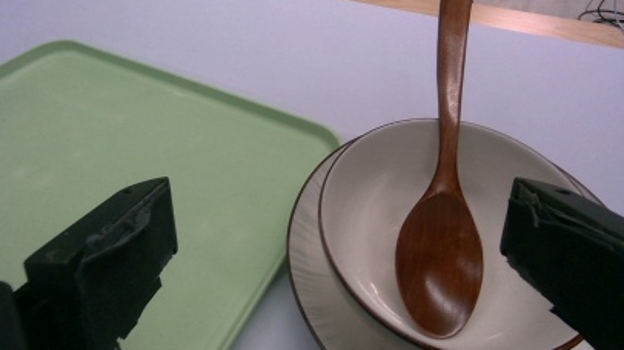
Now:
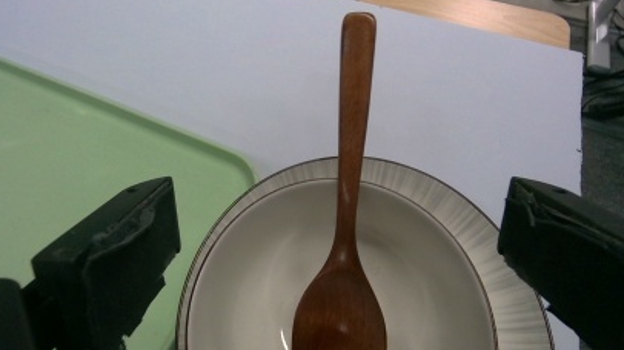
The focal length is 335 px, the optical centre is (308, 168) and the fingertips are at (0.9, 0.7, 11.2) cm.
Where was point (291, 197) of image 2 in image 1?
[395, 132]
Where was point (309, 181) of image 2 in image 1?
[412, 119]
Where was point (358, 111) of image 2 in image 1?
[456, 60]
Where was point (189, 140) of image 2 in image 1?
[276, 114]
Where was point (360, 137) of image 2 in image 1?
[458, 82]
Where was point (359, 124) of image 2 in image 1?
[458, 72]
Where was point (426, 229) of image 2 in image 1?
[524, 161]
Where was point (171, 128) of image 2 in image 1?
[259, 104]
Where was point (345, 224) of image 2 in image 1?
[447, 153]
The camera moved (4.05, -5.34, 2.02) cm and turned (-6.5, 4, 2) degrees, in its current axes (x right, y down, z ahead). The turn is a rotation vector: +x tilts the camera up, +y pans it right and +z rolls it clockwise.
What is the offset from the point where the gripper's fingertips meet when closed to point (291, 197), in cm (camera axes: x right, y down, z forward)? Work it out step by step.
Same point in image 1: (395, 132)
Lens distortion: small
Corrected for the turn = (395, 132) rotated by (6.5, -4, -2) degrees = (370, 91)
Disparity in y = 91 − 197 = -106 px
Pixels from centre = 91 − 168 = -77 px
Depth = (focal length × move down − pixels from centre × move ahead) / disparity = (335 × (-5.34) − (-77) × 2.02) / (-106) = (-1788.9 − (-155.54)) / (-106) = -1633.36 / (-106) = 15.4 cm
Right of the camera = (x − centre x) × depth / focal length = (291 − 308) × 15.4 / 335 = -0.8 cm
Down from the camera = (y − centre y) × depth / focal length = (197 − 168) × 15.4 / 335 = 1.3 cm
From the fingertips = (right, down, depth) − fingertips = (-0.8, 1.3, 15.4) − (0.9, 0.7, 11.2) = (-1.7, 0.6, 4.2) cm
Between the fingers? no
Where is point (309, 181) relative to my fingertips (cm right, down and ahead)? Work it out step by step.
Same point in image 1: (412, 119)
Lens distortion: small
Corrected for the turn = (412, 119) rotated by (6.5, -4, -2) degrees = (387, 77)
Disparity in y = 77 − 181 = -104 px
Pixels from centre = 77 − 168 = -91 px
Depth = (focal length × move down − pixels from centre × move ahead) / disparity = (335 × (-5.34) − (-91) × 2.02) / (-104) = (-1788.9 − (-183.82)) / (-104) = -1605.08 / (-104) = 15.4 cm
Right of the camera = (x − centre x) × depth / focal length = (309 − 308) × 15.4 / 335 = 0.0 cm
Down from the camera = (y − centre y) × depth / focal length = (181 − 168) × 15.4 / 335 = 0.6 cm
From the fingertips = (right, down, depth) − fingertips = (0.0, 0.6, 15.4) − (0.9, 0.7, 11.2) = (-0.9, -0.1, 4.2) cm
Between the fingers? no
